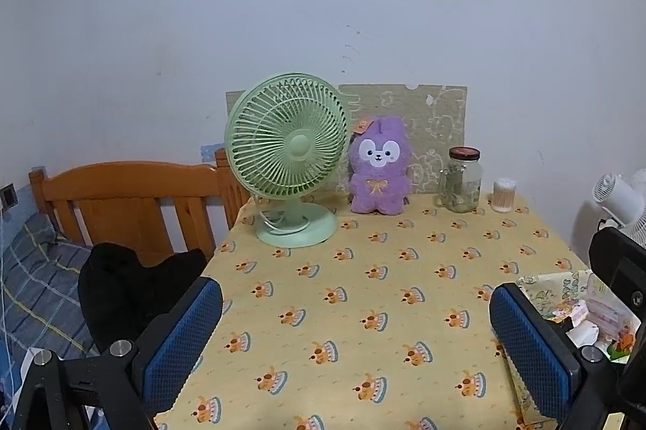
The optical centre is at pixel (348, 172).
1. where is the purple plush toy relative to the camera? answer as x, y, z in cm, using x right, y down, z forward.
(6.0, -7.5, 71.7)
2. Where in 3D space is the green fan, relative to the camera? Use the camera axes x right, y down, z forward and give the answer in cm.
(-10.4, -9.4, 49.5)
